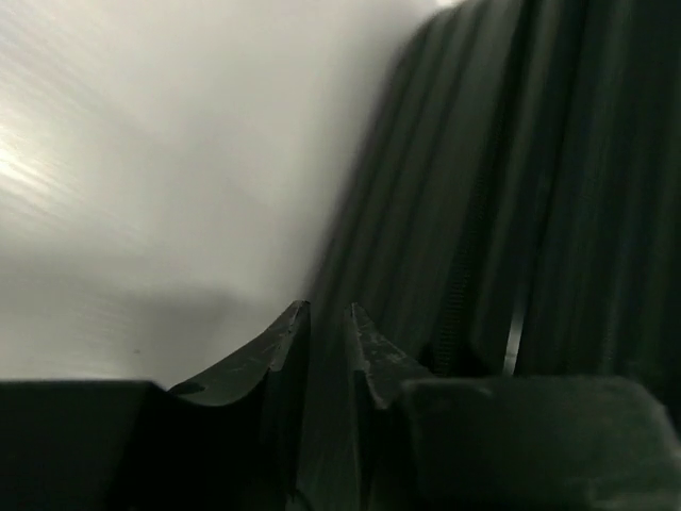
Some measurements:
From the camera's viewpoint, the closer of pixel (179, 164) and the ribbed shell at pixel (531, 213) is the ribbed shell at pixel (531, 213).
The distance of the ribbed shell at pixel (531, 213) from pixel (210, 309) is about 15.5 centimetres.
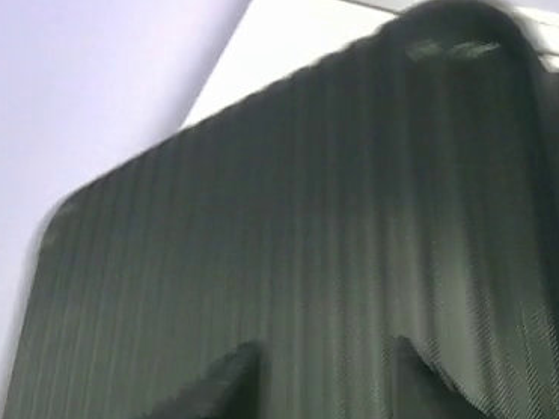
From the camera's viewpoint, the closer of the ribbed lid at pixel (317, 160) and pixel (425, 392) is pixel (425, 392).
The distance of pixel (363, 88) from the ribbed lid at pixel (317, 160) is about 4.1 centimetres.
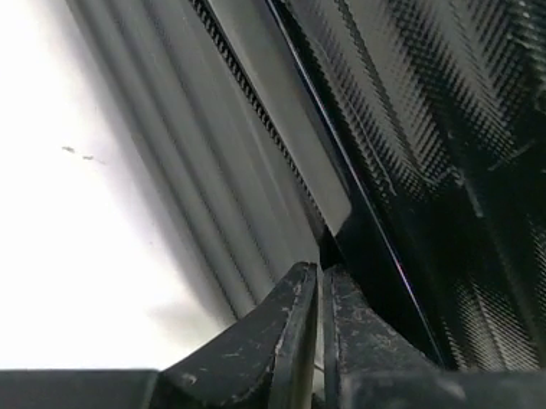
The distance of pixel (2, 169) from pixel (409, 15) is about 16.4 centimetres.
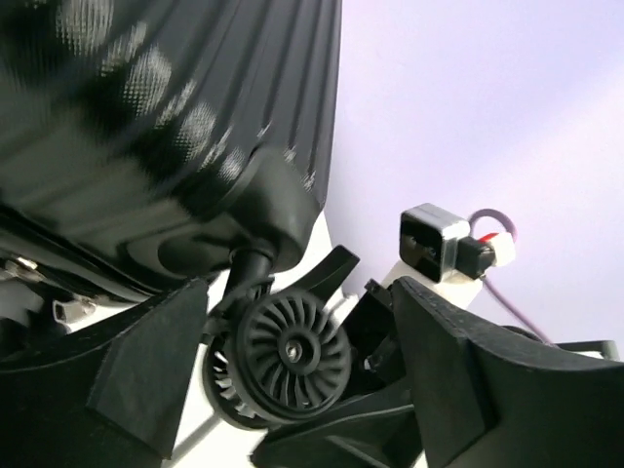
The distance of pixel (378, 89) from pixel (483, 334) is about 72.0 centimetres.
